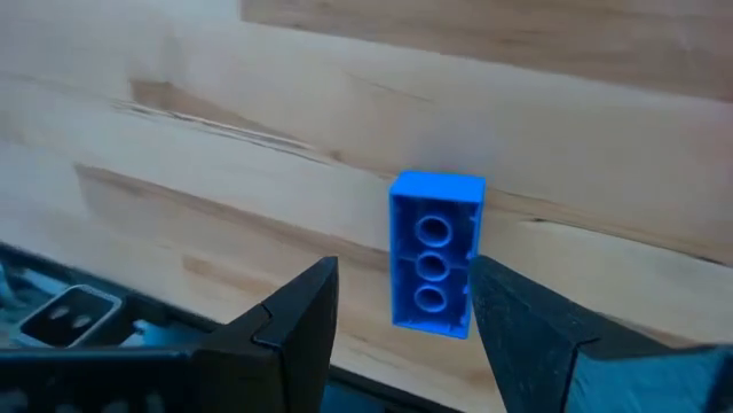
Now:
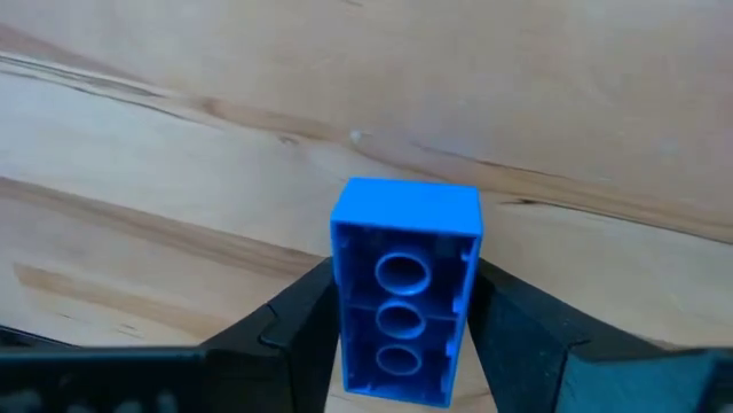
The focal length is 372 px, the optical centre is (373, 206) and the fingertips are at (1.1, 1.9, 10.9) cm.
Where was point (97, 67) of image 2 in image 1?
[268, 130]
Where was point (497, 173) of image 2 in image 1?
[517, 200]
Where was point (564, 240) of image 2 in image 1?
[567, 247]
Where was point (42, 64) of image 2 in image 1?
[236, 129]
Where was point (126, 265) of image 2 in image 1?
[261, 258]
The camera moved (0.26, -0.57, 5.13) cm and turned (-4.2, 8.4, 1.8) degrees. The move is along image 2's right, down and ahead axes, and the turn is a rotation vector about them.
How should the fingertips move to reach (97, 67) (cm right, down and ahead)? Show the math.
In image 1: (268, 130)
Lens distortion: small
Without the rotation = (268, 130) rotated by (4.2, -8.4, -1.8) degrees = (200, 100)
Disparity in x = 200 - 97 = 103 px
Pixels from centre = 200 - 373 = -173 px
Depth = (focal length × move right - pixels from centre × move ahead) / disparity = (372 × 0.26 - (-173) × 5.13) / 103 = (96.72 - (-887.49)) / 103 = 984.21 / 103 = 9.6 cm
Right of the camera = (x - centre x) × depth / focal length = (97 - 373) × 9.6 / 372 = -7.1 cm
Down from the camera = (y - centre y) × depth / focal length = (67 - 206) × 9.6 / 372 = -3.6 cm
From the fingertips = (right, down, depth) - fingertips = (-7.1, -3.6, 9.6) - (1.1, 1.9, 10.9) = (-8.2, -5.5, -1.3) cm
Would closing now pinch that exact spot? no
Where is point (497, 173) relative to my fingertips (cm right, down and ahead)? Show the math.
In image 1: (517, 200)
Lens distortion: small
Without the rotation = (517, 200) rotated by (4.2, -8.4, -1.8) degrees = (457, 170)
Disparity in x = 457 - 497 = -40 px
Pixels from centre = 457 - 373 = 84 px
Depth = (focal length × move right - pixels from centre × move ahead) / disparity = (372 × 0.26 - 84 × 5.13) / (-40) = (96.72 - 430.92) / (-40) = -334.2 / (-40) = 8.4 cm
Right of the camera = (x - centre x) × depth / focal length = (497 - 373) × 8.4 / 372 = 2.8 cm
Down from the camera = (y - centre y) × depth / focal length = (173 - 206) × 8.4 / 372 = -0.7 cm
From the fingertips = (right, down, depth) - fingertips = (2.8, -0.7, 8.4) - (1.1, 1.9, 10.9) = (1.7, -2.6, -2.5) cm
Would closing now pinch that exact spot? no
